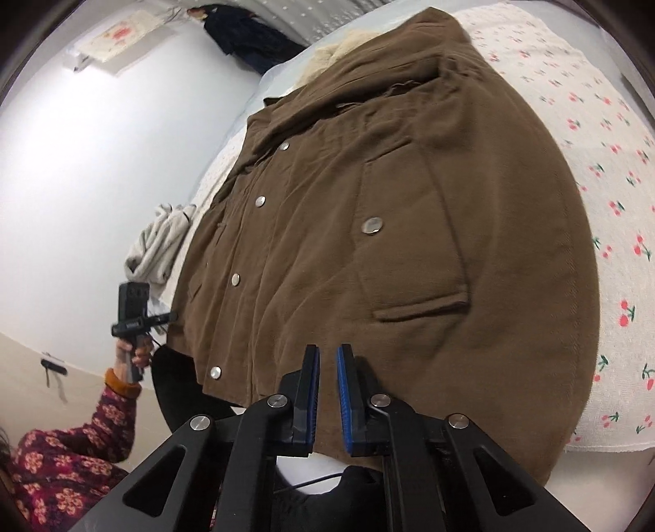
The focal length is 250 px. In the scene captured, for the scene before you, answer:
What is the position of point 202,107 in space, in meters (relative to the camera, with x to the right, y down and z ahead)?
(-1.000, -1.445, 1.459)

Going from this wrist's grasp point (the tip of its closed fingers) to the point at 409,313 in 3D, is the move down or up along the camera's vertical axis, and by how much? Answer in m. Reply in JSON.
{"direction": "up", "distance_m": 0.023}

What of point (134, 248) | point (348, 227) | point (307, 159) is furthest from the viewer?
point (134, 248)

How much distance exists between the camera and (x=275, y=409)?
0.08 meters

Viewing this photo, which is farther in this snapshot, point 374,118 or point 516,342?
point 374,118

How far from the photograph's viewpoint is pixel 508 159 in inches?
4.50

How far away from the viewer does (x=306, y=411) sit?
0.08 m

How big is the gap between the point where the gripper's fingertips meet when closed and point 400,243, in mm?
80

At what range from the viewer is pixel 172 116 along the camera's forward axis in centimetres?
130.4

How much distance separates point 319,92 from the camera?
30.7cm

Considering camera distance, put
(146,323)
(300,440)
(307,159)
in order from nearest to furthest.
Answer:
(300,440) → (307,159) → (146,323)

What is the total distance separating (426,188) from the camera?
15.4 cm

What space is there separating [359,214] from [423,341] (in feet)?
0.35

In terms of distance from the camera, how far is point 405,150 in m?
0.17

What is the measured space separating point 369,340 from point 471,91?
0.716ft

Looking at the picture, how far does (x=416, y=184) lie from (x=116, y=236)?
5.646 ft

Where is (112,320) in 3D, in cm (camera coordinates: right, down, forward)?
(-132.6, 20.2, 113.3)

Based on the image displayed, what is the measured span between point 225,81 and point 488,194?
2.49 m

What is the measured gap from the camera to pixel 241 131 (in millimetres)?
857

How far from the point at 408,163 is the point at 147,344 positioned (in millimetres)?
531

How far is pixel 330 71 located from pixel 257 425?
0.52m

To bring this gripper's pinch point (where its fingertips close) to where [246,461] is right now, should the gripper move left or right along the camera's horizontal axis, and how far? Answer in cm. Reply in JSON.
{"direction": "left", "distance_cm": 2.2}

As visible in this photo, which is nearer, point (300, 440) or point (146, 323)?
point (300, 440)

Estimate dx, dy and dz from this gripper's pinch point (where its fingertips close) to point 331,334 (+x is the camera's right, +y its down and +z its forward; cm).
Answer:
(0.2, -0.6, 3.6)

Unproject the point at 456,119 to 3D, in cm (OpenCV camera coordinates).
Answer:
(10.0, -13.0, 14.5)

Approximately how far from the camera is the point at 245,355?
0.786 ft

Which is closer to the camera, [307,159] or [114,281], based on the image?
[307,159]
